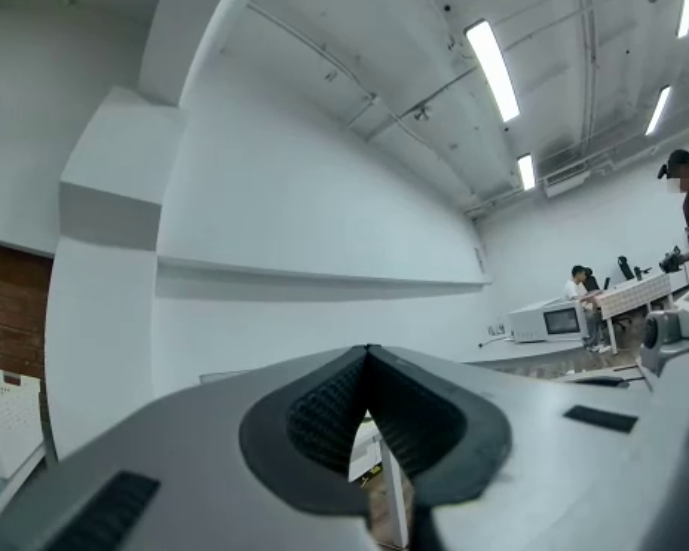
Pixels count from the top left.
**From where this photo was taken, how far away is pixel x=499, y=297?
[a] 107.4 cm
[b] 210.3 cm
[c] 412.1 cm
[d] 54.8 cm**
c

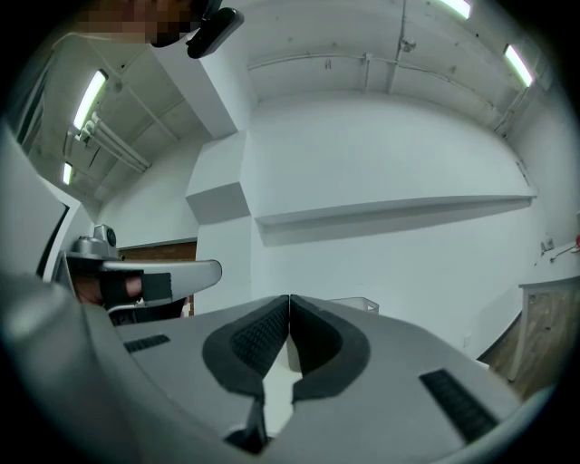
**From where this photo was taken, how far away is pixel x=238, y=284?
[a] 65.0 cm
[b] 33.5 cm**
a

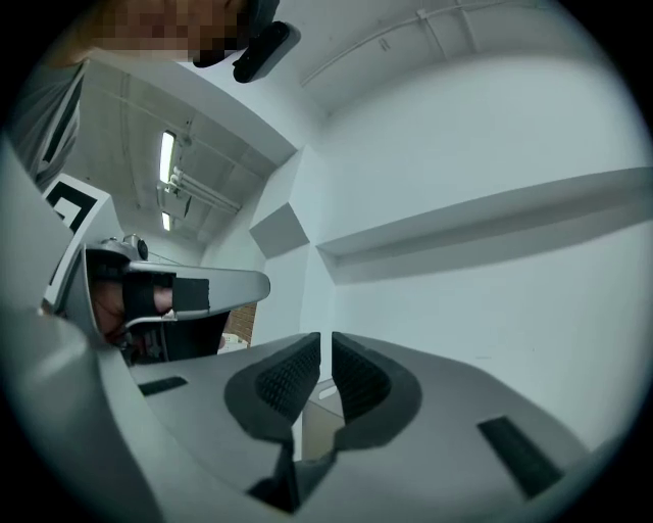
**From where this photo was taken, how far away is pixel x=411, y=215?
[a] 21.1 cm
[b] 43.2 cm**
b

